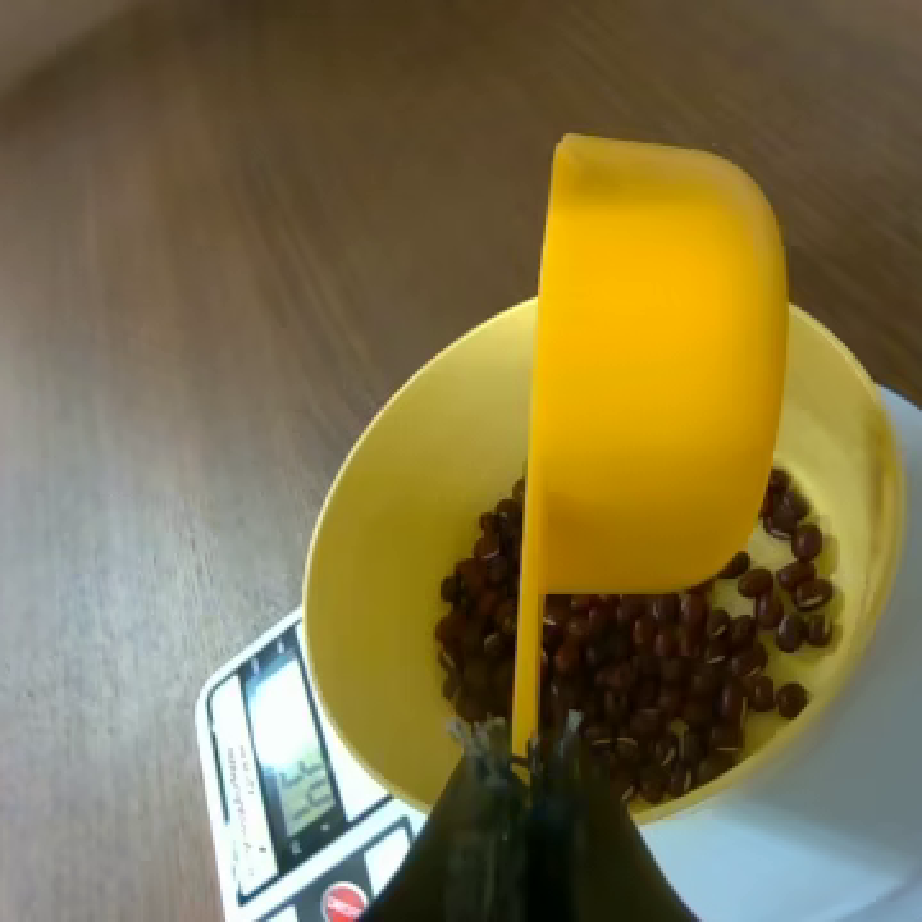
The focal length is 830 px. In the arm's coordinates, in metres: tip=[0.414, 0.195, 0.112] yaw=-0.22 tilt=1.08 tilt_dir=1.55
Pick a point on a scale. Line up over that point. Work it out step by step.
Scale: pixel (864, 833)
Spot straight below the gripper: (696, 877)
Gap right in the image ≈ 0.031 m
Gap up in the image ≈ 0.006 m
Image right, in the arm's axes = (cos(yaw), sin(yaw)) = (cos(-0.22), sin(-0.22)) = (0.976, -0.218)
Image up, in the arm's axes = (-sin(yaw), cos(yaw)) = (0.218, 0.976)
Move = gap right * image right + gap up * image up = 0.031 * (0.976, -0.218) + 0.006 * (0.218, 0.976) = (0.032, -0.001) m
Goal = tip + move = (0.414, 0.195) + (0.032, -0.001) = (0.446, 0.194) m
Length of the move = sqrt(0.032^2 + (-0.001)^2) = 0.032 m
Lined up to begin with (within 0.02 m)? 0.032 >= 0.02, so no
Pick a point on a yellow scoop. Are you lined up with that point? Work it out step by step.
Yellow scoop: pixel (659, 370)
Spot straight below the gripper: (696, 877)
Gap right in the image ≈ 0.019 m (as if seen from straight overhead; perspective puts the point's pixel left of the landing spot)
Gap up in the image ≈ 0.047 m
Image right, in the arm's axes = (cos(yaw), sin(yaw)) = (cos(-0.22), sin(-0.22)) = (0.976, -0.218)
Image up, in the arm's axes = (-sin(yaw), cos(yaw)) = (0.218, 0.976)
Move = gap right * image right + gap up * image up = 0.019 * (0.976, -0.218) + 0.047 * (0.218, 0.976) = (0.029, 0.042) m
Goal = tip + move = (0.414, 0.195) + (0.029, 0.042) = (0.443, 0.237) m
Length of the move = sqrt(0.029^2 + 0.042^2) = 0.051 m
Lined up (within 0.02 m)? 0.051 >= 0.02, so no
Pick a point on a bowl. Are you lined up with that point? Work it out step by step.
Bowl: pixel (436, 459)
Spot straight below the gripper: (696, 877)
Gap right in the image ≈ -0.049 m
Gap up in the image ≈ 0.091 m
Image right, in the arm's axes = (cos(yaw), sin(yaw)) = (cos(-0.22), sin(-0.22)) = (0.976, -0.218)
Image up, in the arm's axes = (-sin(yaw), cos(yaw)) = (0.218, 0.976)
Move = gap right * image right + gap up * image up = -0.049 * (0.976, -0.218) + 0.091 * (0.218, 0.976) = (-0.028, 0.099) m
Goal = tip + move = (0.414, 0.195) + (-0.028, 0.099) = (0.386, 0.294) m
Length of the move = sqrt((-0.028)^2 + 0.099^2) = 0.103 m
Lined up (within 0.02 m)? 0.103 >= 0.02, so no
